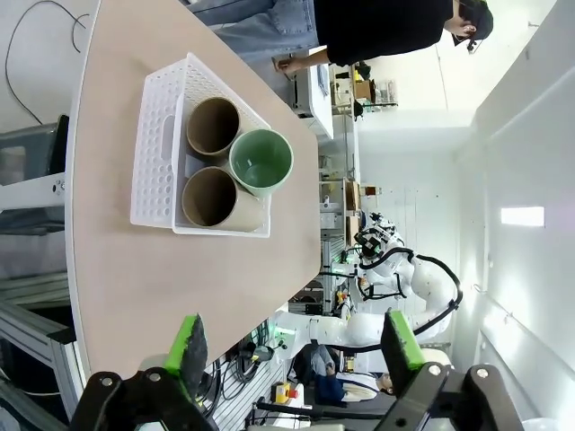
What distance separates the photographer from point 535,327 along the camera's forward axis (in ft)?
6.711

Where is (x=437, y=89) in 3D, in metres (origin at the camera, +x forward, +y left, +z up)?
(4.421, -2.353, 2.042)

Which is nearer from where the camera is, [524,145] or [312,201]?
[312,201]

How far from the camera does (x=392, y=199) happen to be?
16.472ft

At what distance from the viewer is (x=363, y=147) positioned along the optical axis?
498.2 centimetres

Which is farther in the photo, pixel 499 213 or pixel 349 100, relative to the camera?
pixel 349 100

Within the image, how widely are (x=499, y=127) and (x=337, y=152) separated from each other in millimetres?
2348

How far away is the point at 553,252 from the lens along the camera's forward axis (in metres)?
1.906

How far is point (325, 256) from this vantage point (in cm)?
279.7

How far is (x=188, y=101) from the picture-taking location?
1.467 ft

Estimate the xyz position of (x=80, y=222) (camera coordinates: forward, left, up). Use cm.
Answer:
(28.6, 21.0, -0.2)

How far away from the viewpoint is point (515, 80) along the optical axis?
7.884 ft

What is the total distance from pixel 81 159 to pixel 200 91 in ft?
0.766

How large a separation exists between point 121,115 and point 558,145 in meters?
2.708

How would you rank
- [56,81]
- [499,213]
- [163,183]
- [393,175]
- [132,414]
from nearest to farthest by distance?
[132,414] < [163,183] < [56,81] < [499,213] < [393,175]

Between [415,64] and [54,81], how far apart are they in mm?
4985

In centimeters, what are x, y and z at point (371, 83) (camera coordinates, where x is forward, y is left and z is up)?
(435.4, -123.1, 200.1)

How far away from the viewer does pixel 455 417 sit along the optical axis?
8.7 cm

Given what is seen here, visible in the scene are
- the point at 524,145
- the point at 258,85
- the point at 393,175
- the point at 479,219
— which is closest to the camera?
the point at 258,85

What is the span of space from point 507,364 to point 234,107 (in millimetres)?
3397

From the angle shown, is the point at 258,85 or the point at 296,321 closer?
the point at 258,85

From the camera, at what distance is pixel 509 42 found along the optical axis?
142.54 inches

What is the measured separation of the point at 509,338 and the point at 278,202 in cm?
298.0
